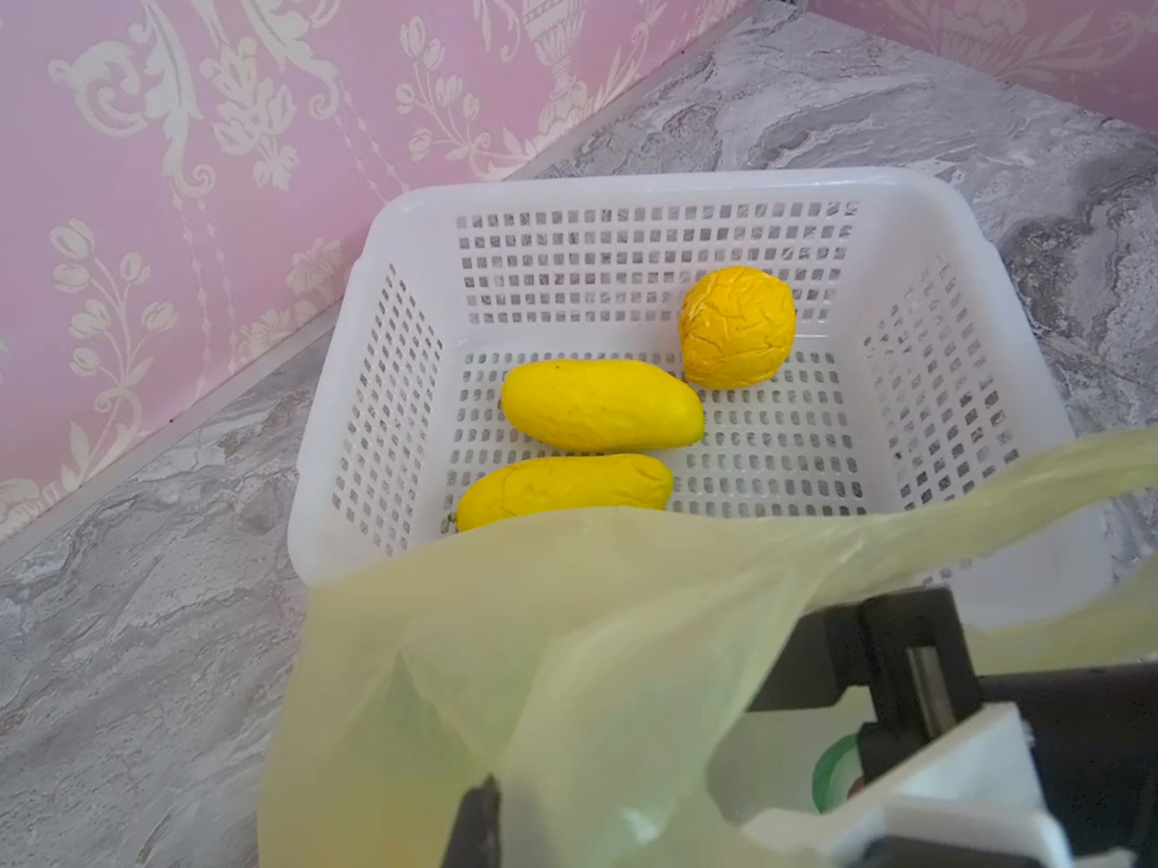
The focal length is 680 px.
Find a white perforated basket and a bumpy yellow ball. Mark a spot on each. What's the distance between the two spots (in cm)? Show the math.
White perforated basket: at (641, 188), depth ≈ 41.9 cm
Bumpy yellow ball: at (736, 327), depth ≈ 40.3 cm
Difference in the image plane ≈ 9.8 cm
Depth difference = 41.9 - 40.3 = 1.6 cm
Distance = √(difference in the image plane² + depth difference²) = √(9.8² + 1.6²) = 9.9 cm
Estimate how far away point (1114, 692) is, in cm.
15.2
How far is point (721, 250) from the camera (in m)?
0.437
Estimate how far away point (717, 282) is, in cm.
41.6
